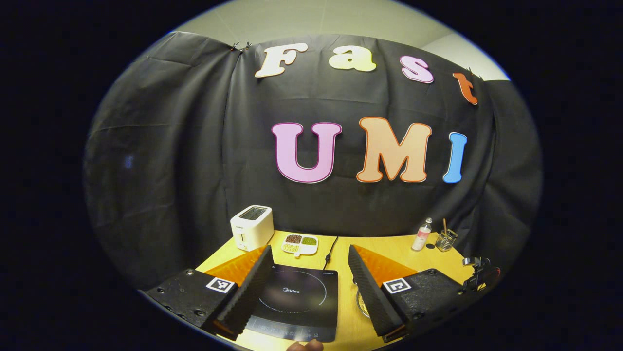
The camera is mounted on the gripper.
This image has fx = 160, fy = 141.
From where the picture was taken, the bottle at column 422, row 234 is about 19.8 inches away.
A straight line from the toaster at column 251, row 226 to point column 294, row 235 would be 10.1 inches long.
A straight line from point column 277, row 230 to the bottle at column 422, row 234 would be 27.6 inches long.
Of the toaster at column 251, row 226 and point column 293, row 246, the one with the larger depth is point column 293, row 246.
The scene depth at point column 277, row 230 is 29.6 inches.
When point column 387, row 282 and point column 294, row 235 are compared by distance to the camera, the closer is point column 387, row 282.
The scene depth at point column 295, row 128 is 24.6 inches.
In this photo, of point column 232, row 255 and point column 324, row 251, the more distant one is point column 324, row 251.
